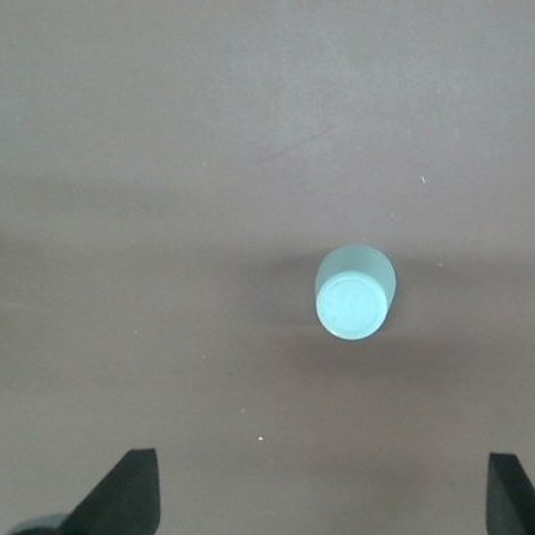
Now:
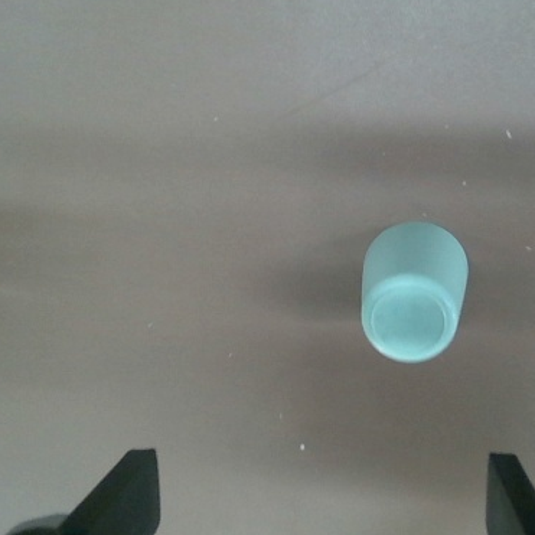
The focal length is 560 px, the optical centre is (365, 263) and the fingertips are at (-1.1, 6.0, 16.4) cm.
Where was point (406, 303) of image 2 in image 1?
[349, 292]
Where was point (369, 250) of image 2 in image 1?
[321, 265]
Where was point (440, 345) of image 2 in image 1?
[374, 326]
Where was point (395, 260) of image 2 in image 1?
[342, 264]
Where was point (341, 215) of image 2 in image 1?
[299, 239]
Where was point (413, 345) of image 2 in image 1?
[354, 324]
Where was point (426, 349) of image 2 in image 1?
[363, 328]
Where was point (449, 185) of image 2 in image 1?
[381, 216]
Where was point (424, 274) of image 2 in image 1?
[363, 272]
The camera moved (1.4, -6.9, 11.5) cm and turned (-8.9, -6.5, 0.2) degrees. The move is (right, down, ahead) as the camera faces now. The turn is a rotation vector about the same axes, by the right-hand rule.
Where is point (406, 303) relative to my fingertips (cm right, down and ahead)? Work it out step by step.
In image 1: (349, 292)
Lens distortion: small
Without the rotation = (349, 292) rotated by (8.9, 6.5, -0.2) degrees = (413, 205)
Parallax in y = 205 - 303 = -98 px
Pixels from centre = 205 - 263 = -58 px
Depth = (focal length * move down - pixels from centre * move ahead) / parallax = (560 * (-6.9) - (-58) * 11.5) / (-98) = (-3864 - (-667)) / (-98) = -3197 / (-98) = 32.6 cm
Right of the camera = (x - centre x) * depth / focal length = (406 - 365) * 32.6 / 560 = 2.4 cm
Down from the camera = (y - centre y) * depth / focal length = (303 - 263) * 32.6 / 560 = 2.3 cm
Offset = (right, down, depth) - fingertips = (2.4, 2.3, 32.6) - (-1.1, 6.0, 16.4) = (3.5, -3.7, 16.2) cm
If I closed now, would that point be between the fingertips? no
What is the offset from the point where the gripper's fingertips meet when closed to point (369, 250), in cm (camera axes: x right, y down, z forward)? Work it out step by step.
In image 1: (321, 265)
Lens distortion: small
Without the rotation = (321, 265) rotated by (8.9, 6.5, -0.2) degrees = (384, 177)
Parallax in y = 177 - 250 = -73 px
Pixels from centre = 177 - 263 = -86 px
Depth = (focal length * move down - pixels from centre * move ahead) / parallax = (560 * (-6.9) - (-86) * 11.5) / (-73) = (-3864 - (-989)) / (-73) = -2875 / (-73) = 39.4 cm
Right of the camera = (x - centre x) * depth / focal length = (369 - 365) * 39.4 / 560 = 0.3 cm
Down from the camera = (y - centre y) * depth / focal length = (250 - 263) * 39.4 / 560 = -0.9 cm
Offset = (right, down, depth) - fingertips = (0.3, -0.9, 39.4) - (-1.1, 6.0, 16.4) = (1.4, -6.9, 23.0) cm
If I closed now, would that point be between the fingertips? no
